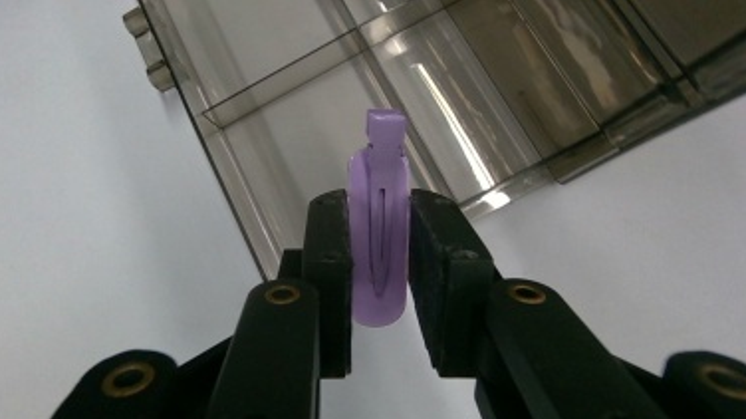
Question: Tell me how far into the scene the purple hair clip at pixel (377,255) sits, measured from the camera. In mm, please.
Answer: 93mm

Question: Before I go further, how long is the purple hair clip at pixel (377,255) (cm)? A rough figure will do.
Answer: 5cm

